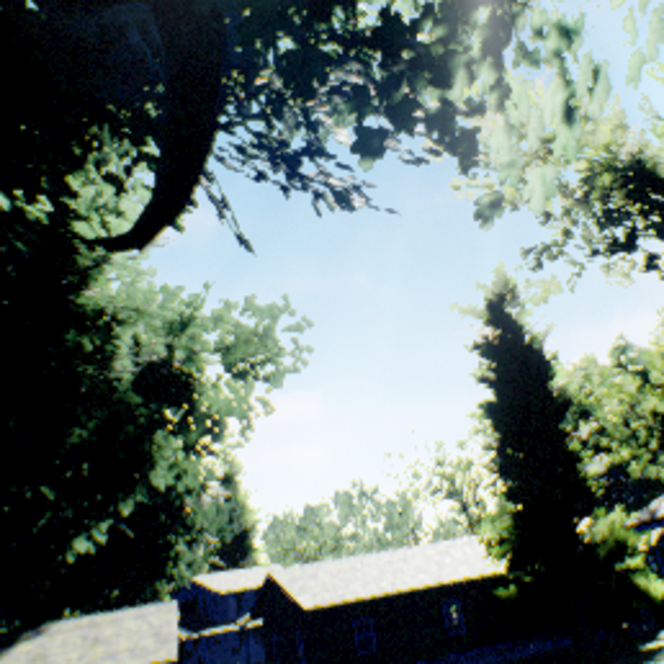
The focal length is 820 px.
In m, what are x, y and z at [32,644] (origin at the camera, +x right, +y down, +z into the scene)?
(-12.20, 12.37, 37.21)

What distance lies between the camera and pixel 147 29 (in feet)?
35.3

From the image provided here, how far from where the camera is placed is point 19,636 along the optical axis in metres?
38.3

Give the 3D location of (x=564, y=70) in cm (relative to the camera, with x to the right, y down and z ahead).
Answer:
(274, -309, 913)

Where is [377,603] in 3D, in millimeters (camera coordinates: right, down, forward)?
(2466, 13309, 44728)

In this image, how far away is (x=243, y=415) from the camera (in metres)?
33.1

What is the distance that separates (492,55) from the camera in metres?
8.10

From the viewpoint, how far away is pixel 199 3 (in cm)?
571

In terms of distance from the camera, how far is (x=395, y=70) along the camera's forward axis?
7238mm

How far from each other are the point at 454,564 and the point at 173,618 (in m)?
16.4

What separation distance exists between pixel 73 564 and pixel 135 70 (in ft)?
160

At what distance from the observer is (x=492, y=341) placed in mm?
46931

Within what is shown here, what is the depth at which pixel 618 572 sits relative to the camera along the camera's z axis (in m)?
42.4

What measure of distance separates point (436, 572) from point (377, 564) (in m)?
3.68

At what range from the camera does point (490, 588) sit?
46850 millimetres
